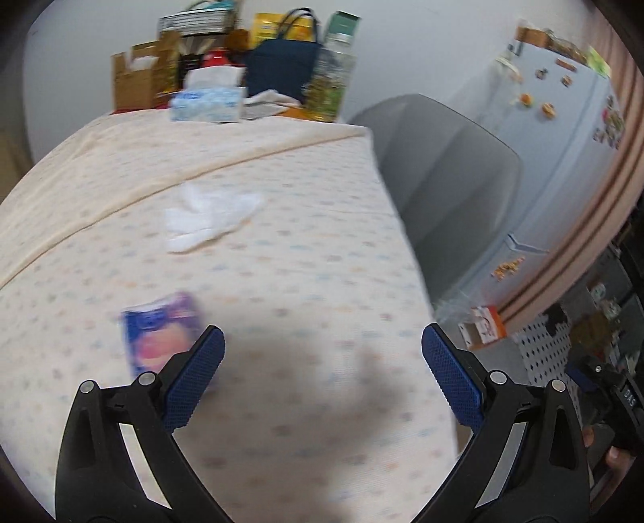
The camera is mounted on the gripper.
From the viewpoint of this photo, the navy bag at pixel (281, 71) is 483 millimetres away.
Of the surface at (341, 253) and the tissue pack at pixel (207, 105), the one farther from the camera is the tissue pack at pixel (207, 105).
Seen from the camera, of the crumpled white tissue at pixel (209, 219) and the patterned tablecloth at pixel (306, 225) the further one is the patterned tablecloth.
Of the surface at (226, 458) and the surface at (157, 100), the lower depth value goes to the surface at (226, 458).
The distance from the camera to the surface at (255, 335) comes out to 164 millimetres.
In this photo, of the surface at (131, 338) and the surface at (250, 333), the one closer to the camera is the surface at (131, 338).
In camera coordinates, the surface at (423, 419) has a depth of 146 millimetres.
